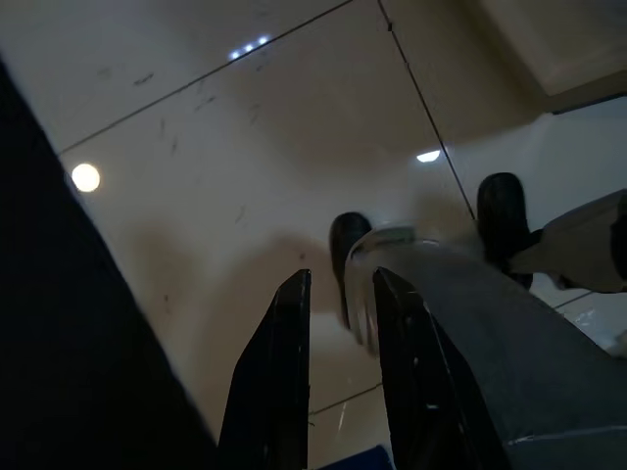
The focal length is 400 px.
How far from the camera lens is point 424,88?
0.614 metres

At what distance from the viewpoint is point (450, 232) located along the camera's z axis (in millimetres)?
647

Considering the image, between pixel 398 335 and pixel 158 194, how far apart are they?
0.625 metres

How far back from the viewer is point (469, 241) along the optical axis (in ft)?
2.131

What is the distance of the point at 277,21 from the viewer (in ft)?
2.018

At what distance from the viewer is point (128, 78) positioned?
0.633 meters

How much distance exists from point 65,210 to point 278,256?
0.352 meters

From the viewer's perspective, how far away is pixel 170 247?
2.133 ft

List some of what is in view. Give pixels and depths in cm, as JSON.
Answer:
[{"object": "floor tiles", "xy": [195, 148], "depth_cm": 63.7}]

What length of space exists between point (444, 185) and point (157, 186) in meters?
0.461

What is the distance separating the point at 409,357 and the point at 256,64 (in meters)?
0.624

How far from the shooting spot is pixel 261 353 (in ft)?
0.266

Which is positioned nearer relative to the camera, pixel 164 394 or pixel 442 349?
pixel 442 349

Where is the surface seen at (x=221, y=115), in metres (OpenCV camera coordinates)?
(-0.148, -0.188, 0.631)

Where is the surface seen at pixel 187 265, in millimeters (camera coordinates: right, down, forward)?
(-208, 52, 651)

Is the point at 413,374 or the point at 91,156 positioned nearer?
the point at 413,374

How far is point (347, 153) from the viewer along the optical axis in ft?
2.072
